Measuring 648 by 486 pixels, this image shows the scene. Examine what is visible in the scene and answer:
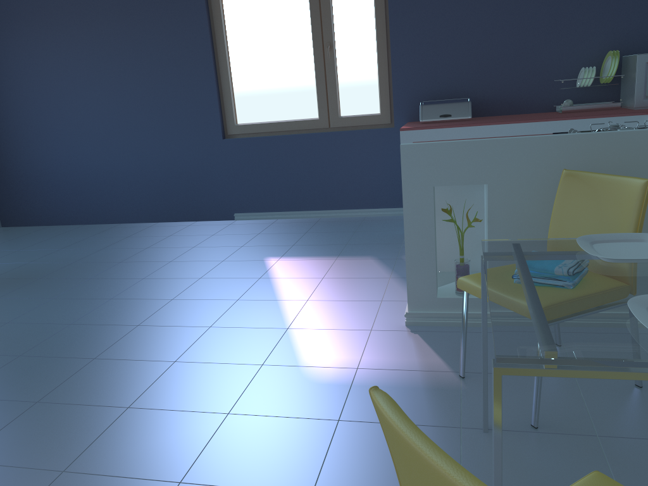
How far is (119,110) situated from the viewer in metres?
4.96

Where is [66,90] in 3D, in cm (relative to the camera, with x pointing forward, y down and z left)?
(503, -136, 230)

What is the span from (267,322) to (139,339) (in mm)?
595

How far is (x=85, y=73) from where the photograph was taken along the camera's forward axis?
494cm

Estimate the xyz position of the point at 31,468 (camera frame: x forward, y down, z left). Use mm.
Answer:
(1720, 692, 895)

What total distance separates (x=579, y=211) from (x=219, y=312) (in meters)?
1.75

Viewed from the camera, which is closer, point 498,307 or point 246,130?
point 498,307

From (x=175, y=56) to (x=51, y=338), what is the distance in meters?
2.85

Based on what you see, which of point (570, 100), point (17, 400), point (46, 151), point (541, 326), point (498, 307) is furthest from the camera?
point (46, 151)

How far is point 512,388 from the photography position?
76.0 inches

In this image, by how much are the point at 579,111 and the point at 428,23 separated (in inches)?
49.7

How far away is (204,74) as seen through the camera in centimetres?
469

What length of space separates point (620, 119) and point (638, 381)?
7.33 ft

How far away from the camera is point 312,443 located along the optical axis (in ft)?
5.65

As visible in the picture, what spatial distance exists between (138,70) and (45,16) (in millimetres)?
964

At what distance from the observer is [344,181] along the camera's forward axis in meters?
4.67

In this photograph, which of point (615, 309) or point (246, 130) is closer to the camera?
point (615, 309)

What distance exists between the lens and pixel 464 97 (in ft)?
14.0

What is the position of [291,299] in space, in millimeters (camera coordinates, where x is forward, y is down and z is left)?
(2947, 297, 171)

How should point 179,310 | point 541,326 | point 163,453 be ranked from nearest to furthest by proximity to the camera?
point 541,326 < point 163,453 < point 179,310

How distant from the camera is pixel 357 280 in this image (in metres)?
3.15

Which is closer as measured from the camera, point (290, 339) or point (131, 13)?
point (290, 339)

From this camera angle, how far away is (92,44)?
4851 millimetres
